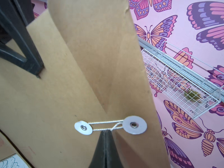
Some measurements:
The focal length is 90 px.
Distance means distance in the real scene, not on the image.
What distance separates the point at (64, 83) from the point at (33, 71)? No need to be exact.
3 centimetres

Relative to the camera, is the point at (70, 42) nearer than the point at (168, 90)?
Yes

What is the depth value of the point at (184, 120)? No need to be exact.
49 centimetres

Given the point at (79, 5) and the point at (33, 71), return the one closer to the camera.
The point at (79, 5)

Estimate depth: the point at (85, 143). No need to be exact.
13 centimetres

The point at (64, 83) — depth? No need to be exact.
9 centimetres

